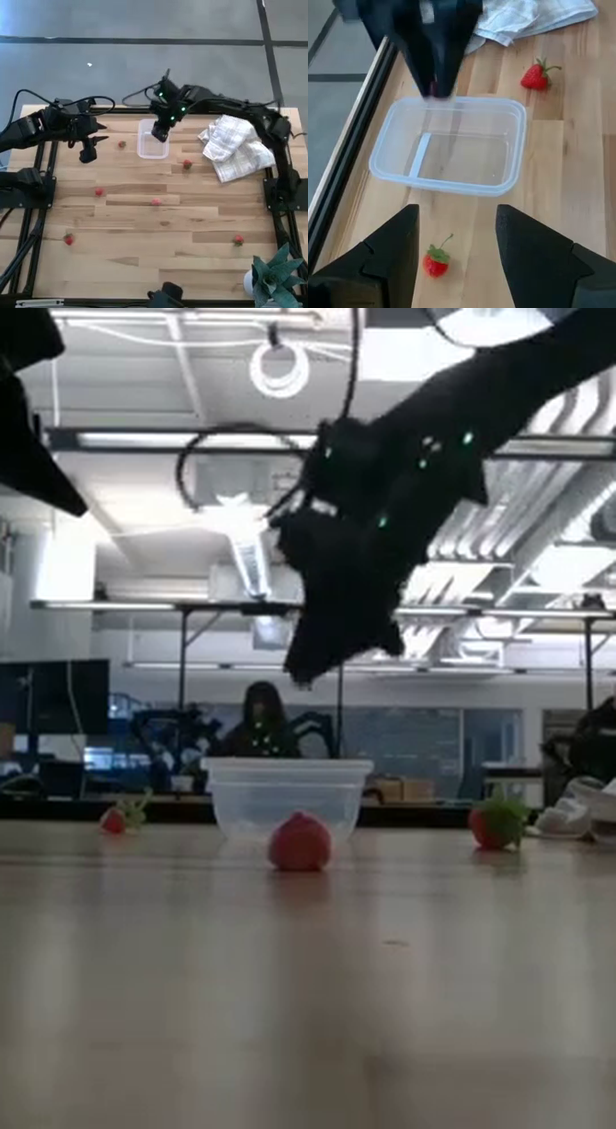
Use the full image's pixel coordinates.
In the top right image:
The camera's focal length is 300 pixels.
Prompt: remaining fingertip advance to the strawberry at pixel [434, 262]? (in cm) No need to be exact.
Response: 17

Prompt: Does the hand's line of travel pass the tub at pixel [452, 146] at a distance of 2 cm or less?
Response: No.

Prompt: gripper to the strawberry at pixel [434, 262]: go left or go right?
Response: left

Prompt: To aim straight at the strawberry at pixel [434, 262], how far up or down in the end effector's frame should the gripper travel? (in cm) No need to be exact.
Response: 15 down

